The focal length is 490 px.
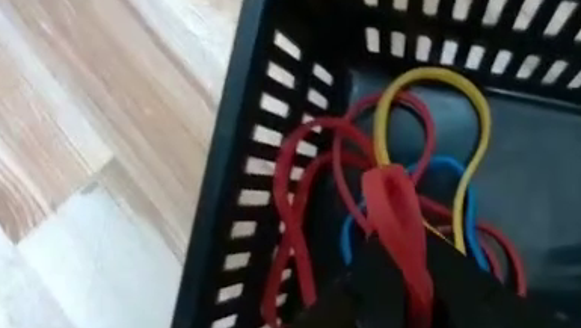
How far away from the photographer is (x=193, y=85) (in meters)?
0.158

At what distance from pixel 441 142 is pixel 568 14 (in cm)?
5.0

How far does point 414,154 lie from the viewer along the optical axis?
13.8cm

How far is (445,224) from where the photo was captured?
13.4 cm

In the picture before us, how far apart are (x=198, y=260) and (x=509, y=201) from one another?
0.283 ft

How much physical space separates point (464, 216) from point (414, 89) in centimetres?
3.9

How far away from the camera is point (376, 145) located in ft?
0.438

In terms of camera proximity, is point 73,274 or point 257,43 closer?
point 257,43

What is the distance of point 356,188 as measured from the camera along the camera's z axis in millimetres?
139

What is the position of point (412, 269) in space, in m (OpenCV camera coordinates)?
(0.021, 0.018, 0.080)

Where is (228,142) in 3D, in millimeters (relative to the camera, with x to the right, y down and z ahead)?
(-12, -4, 97)

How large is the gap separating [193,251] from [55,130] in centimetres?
9.4

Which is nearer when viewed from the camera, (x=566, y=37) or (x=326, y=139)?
(x=566, y=37)

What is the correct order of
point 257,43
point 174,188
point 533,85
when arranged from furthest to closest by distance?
1. point 174,188
2. point 533,85
3. point 257,43

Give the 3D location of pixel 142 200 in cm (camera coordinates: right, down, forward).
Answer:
(-4.5, 1.1, 16.0)

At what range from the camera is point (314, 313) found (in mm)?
64

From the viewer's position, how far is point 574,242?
0.126 m

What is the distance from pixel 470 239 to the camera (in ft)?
0.424

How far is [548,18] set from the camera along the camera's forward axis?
98mm

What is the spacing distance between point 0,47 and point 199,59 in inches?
2.73

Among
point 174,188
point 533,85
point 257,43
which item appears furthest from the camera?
point 174,188

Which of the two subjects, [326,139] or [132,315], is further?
[132,315]

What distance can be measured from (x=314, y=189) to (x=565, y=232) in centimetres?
7.1
